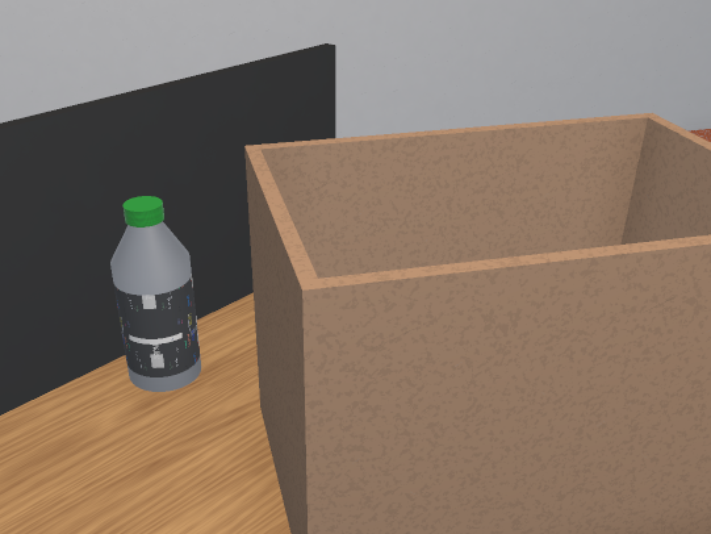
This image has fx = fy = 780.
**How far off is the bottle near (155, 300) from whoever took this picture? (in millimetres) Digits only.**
600

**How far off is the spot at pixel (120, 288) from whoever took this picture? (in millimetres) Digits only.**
602

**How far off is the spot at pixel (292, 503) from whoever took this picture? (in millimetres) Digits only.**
480

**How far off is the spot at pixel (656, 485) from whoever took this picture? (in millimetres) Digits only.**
477

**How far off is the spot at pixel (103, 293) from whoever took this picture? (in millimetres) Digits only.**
1069

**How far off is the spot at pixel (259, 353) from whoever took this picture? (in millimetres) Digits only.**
581

